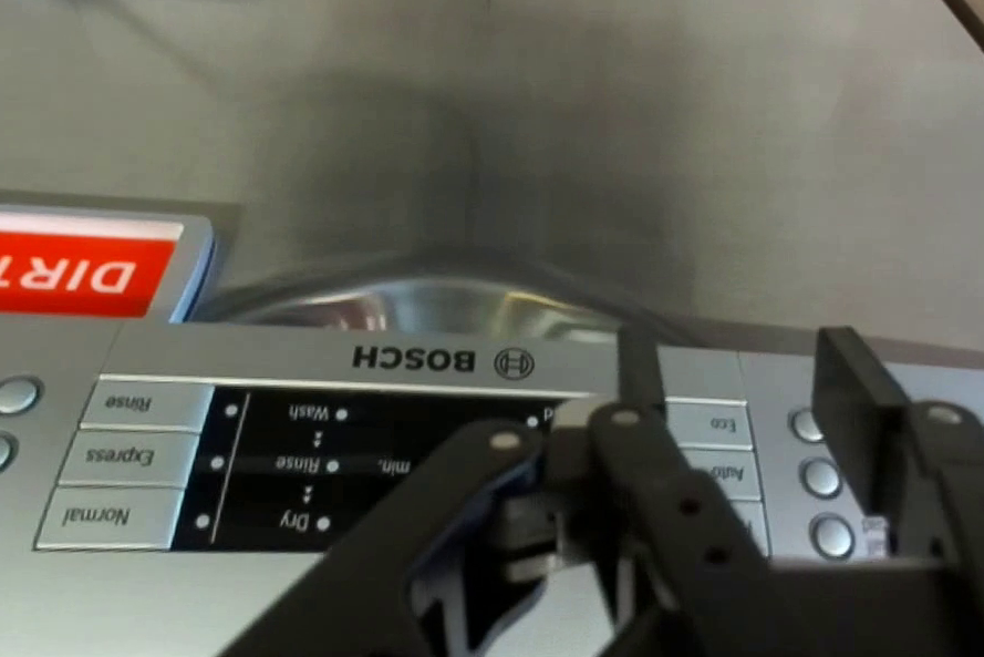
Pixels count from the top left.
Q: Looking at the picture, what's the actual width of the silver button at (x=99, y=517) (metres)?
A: 0.014 m.
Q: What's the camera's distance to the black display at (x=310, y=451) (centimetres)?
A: 21.4 cm.
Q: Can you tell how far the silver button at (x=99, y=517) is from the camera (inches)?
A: 7.7 in.
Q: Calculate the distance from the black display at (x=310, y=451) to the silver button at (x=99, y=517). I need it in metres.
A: 0.049 m.
